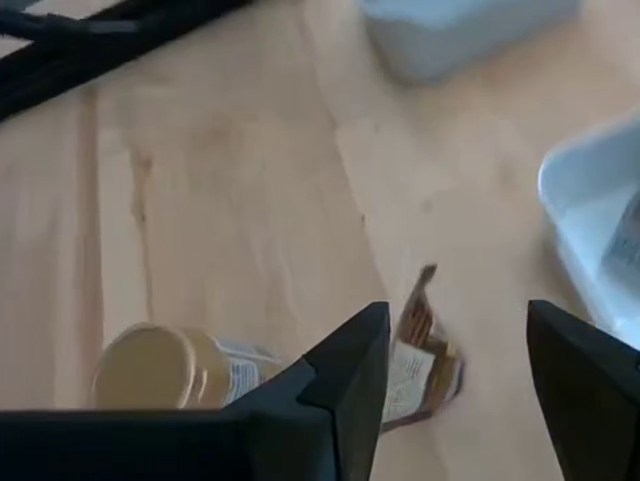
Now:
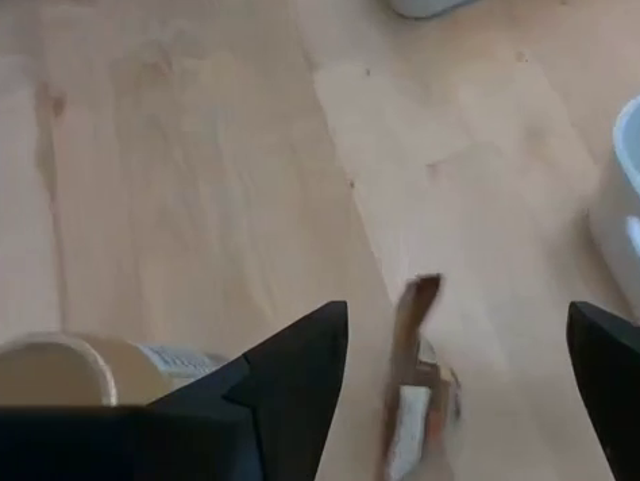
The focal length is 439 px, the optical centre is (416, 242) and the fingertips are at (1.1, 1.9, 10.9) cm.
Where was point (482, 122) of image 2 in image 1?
[465, 164]
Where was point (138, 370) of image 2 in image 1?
[208, 354]
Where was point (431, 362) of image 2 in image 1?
[441, 340]
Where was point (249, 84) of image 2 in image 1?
[286, 141]
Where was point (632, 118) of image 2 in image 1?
[548, 168]
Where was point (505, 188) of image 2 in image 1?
[482, 216]
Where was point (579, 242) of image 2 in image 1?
[540, 259]
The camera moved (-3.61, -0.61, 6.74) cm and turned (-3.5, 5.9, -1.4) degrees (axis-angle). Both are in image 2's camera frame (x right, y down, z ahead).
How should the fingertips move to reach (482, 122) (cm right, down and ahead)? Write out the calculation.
In image 1: (465, 164)
Lens distortion: small
Corrected for the turn = (465, 164) rotated by (3.5, -5.9, 1.4) degrees = (422, 137)
Disparity in x = 422 - 482 = -60 px
Pixels from centre = 422 - 416 = 6 px
Depth = (focal length × move right - pixels from centre × move ahead) / disparity = (439 × (-3.61) - 6 × 6.74) / (-60) = (-1584.79 - 40.44) / (-60) = -1625.23 / (-60) = 27.1 cm
Right of the camera = (x - centre x) × depth / focal length = (482 - 416) × 27.1 / 439 = 4.1 cm
Down from the camera = (y - centre y) × depth / focal length = (122 - 242) × 27.1 / 439 = -7.4 cm
Offset = (right, down, depth) - fingertips = (4.1, -7.4, 27.1) - (1.1, 1.9, 10.9) = (3.0, -9.3, 16.2) cm
Would closing now pinch that exact spot? no
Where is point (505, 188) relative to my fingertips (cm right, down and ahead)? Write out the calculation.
In image 1: (482, 216)
Lens distortion: small
Corrected for the turn = (482, 216) rotated by (3.5, -5.9, 1.4) degrees = (437, 190)
Disparity in x = 437 - 505 = -68 px
Pixels from centre = 437 - 416 = 21 px
Depth = (focal length × move right - pixels from centre × move ahead) / disparity = (439 × (-3.61) - 21 × 6.74) / (-68) = (-1584.79 - 141.54) / (-68) = -1726.33 / (-68) = 25.4 cm
Right of the camera = (x - centre x) × depth / focal length = (505 - 416) × 25.4 / 439 = 5.1 cm
Down from the camera = (y - centre y) × depth / focal length = (188 - 242) × 25.4 / 439 = -3.1 cm
Offset = (right, down, depth) - fingertips = (5.1, -3.1, 25.4) - (1.1, 1.9, 10.9) = (4.0, -5.0, 14.5) cm
Would closing now pinch that exact spot? no
